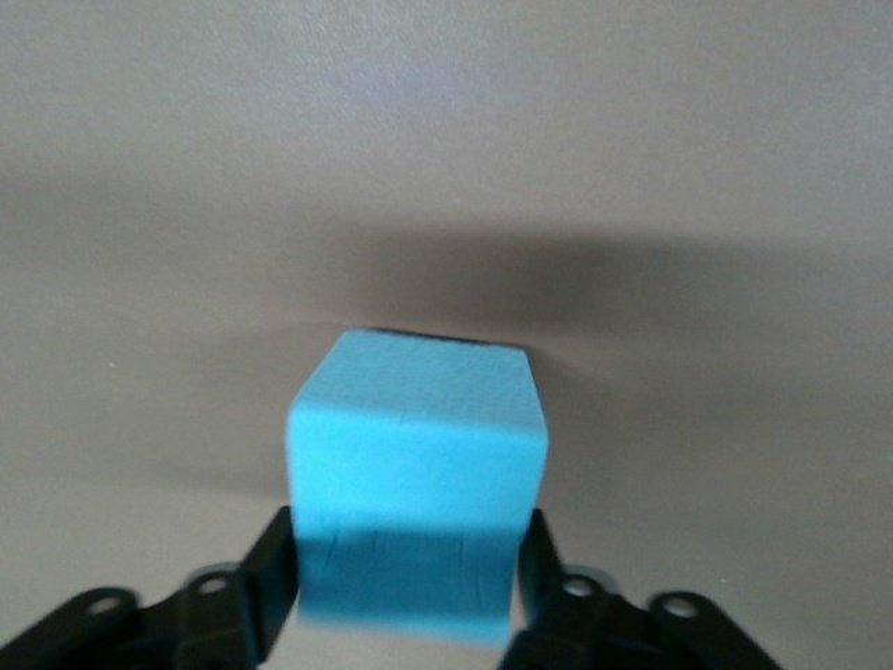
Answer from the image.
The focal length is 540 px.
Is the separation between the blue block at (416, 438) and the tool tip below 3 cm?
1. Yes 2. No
2. No

